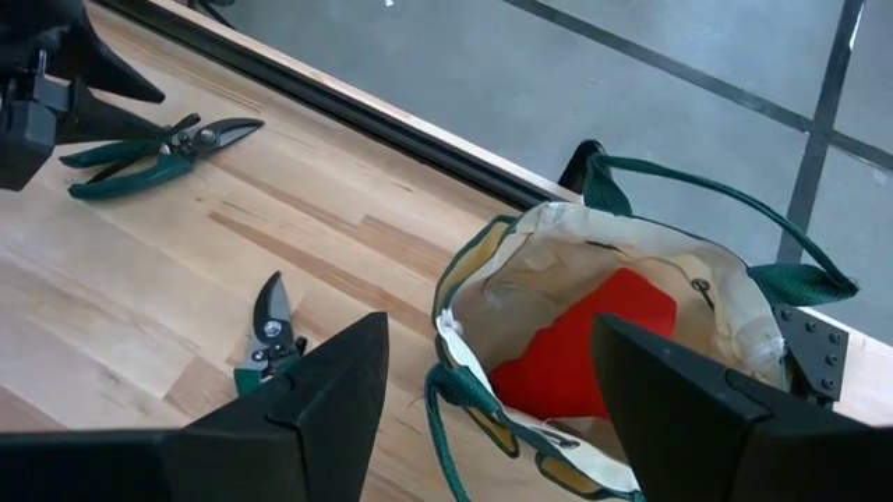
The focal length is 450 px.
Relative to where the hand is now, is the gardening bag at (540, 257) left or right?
Right.
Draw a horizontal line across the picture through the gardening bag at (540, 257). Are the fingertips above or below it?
Below.
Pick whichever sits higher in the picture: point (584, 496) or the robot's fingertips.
The robot's fingertips.
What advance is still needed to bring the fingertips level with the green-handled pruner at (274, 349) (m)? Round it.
0.19 meters.
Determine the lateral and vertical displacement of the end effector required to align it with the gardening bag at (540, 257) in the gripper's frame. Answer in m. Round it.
Right 0.05 meters, then down 0.06 meters.
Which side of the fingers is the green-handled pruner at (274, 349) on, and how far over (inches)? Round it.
Left 6 inches.
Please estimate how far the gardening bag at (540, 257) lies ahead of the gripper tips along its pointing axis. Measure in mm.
190 millimeters.
